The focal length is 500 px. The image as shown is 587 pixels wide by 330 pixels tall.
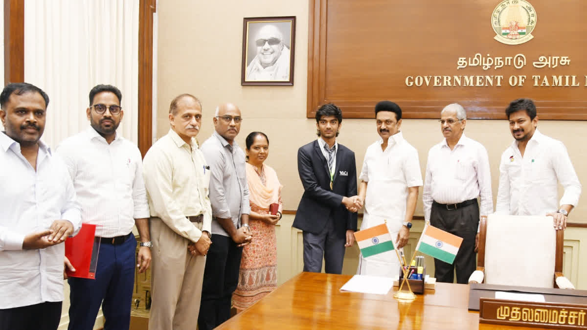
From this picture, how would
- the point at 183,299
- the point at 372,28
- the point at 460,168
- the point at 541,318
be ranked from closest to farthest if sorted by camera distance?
the point at 541,318
the point at 183,299
the point at 460,168
the point at 372,28

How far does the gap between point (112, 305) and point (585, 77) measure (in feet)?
12.3

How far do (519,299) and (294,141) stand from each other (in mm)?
2743

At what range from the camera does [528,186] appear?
3346 millimetres

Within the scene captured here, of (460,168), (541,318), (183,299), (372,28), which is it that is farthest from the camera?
(372,28)

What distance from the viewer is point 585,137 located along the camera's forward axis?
12.8 ft

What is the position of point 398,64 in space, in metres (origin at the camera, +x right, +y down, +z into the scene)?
(0.89, -0.85, 4.23)

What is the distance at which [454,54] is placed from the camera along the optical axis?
412 cm

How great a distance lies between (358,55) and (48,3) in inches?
94.9

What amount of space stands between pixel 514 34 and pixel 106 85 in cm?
314

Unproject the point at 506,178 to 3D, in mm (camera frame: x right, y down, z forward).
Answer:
(1494, 96, 3502)

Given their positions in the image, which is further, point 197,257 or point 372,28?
point 372,28

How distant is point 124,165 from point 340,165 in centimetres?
171

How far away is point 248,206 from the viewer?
353 centimetres

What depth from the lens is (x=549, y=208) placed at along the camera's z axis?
10.9ft

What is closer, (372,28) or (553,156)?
(553,156)

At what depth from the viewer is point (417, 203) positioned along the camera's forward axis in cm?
416

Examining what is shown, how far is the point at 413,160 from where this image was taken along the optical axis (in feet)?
12.0

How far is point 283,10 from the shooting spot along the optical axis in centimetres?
443

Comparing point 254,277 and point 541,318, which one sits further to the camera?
point 254,277

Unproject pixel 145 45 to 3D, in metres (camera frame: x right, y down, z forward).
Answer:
(-1.31, -1.06, 4.42)

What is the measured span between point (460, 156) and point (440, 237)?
1429mm

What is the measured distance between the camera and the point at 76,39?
356 centimetres
